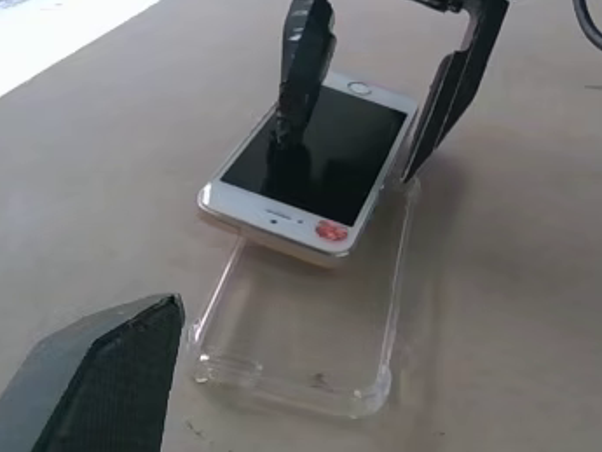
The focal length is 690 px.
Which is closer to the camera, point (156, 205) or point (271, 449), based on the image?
point (271, 449)

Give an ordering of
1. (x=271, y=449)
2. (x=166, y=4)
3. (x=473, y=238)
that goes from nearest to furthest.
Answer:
(x=271, y=449)
(x=473, y=238)
(x=166, y=4)

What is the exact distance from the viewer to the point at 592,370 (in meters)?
0.218

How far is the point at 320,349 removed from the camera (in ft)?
0.696

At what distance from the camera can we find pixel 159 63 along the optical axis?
0.337m

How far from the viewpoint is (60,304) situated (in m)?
0.213

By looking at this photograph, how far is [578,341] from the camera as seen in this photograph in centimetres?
22.8

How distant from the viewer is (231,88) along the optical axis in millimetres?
329

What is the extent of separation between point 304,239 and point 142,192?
66 mm

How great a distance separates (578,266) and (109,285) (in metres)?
0.175

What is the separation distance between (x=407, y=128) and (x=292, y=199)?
0.248 feet

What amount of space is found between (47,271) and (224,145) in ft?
0.316

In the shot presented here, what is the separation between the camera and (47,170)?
0.262 meters

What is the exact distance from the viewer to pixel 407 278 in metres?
0.243

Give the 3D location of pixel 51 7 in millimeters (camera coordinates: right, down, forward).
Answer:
(-125, -109, 364)

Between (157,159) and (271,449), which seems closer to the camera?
(271,449)

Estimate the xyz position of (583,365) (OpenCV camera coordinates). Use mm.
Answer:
(95, 47, 219)
